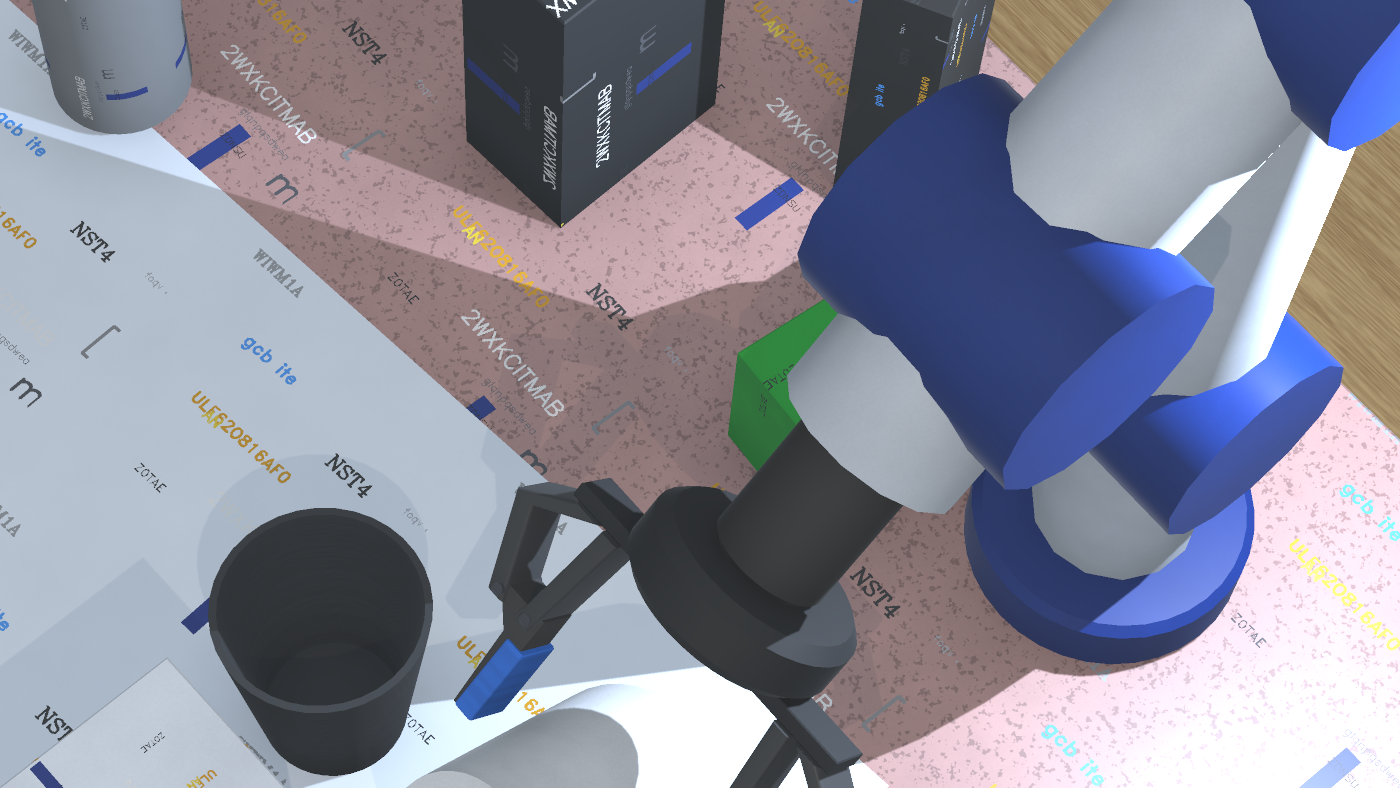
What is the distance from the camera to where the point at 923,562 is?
4.547 feet

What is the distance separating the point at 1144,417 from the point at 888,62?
22.1cm

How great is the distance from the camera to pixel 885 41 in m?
1.343

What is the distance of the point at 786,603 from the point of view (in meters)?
1.079

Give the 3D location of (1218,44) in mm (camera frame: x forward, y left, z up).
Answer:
(984, -155, 105)

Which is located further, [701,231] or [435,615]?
[701,231]

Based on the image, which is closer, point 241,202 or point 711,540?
point 711,540

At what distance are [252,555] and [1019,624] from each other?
32.0cm

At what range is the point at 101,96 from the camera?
56.28 inches

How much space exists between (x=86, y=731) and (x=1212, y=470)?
0.417m

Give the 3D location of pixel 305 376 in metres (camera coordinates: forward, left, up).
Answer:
(1.412, 0.169, 0.008)

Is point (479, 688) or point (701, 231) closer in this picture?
point (479, 688)

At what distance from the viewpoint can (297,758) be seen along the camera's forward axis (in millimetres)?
1312

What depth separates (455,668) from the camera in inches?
53.29

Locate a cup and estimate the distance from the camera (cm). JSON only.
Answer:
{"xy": [324, 634], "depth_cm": 134.6}

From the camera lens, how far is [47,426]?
139.6cm

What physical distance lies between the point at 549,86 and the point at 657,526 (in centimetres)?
33.4

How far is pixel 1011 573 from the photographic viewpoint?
1.347m
